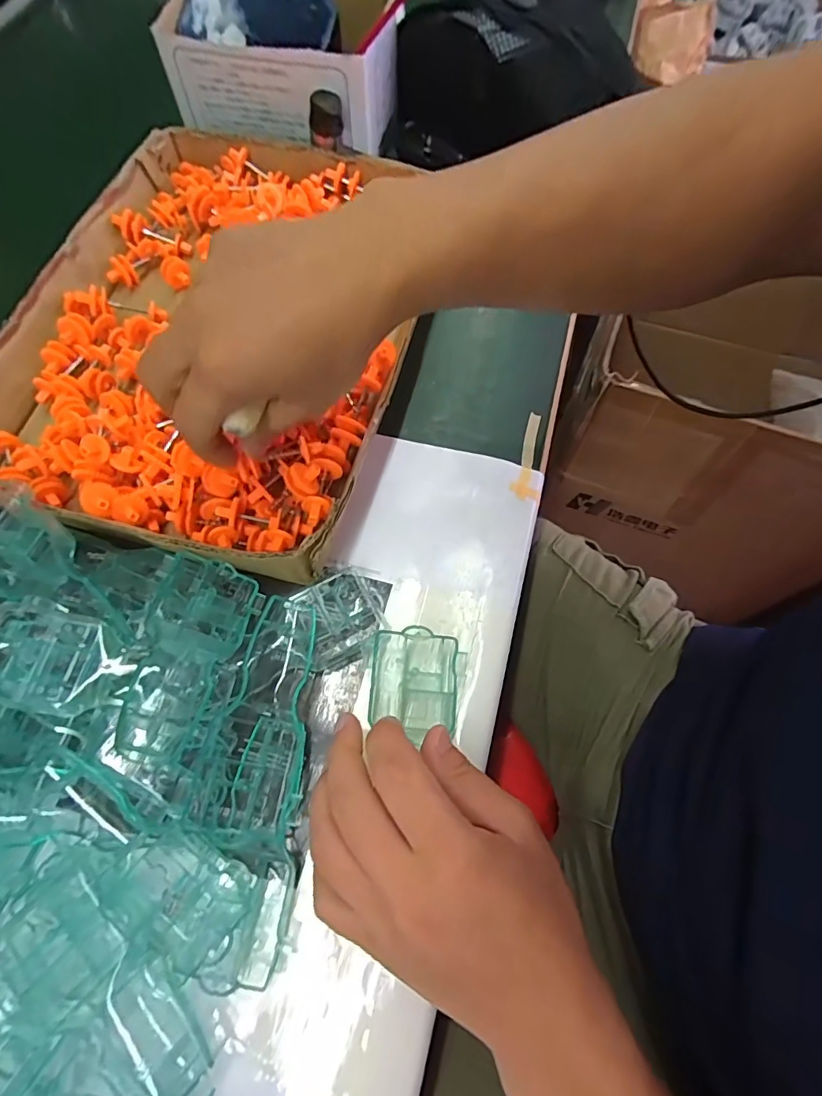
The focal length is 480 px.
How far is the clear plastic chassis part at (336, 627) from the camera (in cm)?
29.9
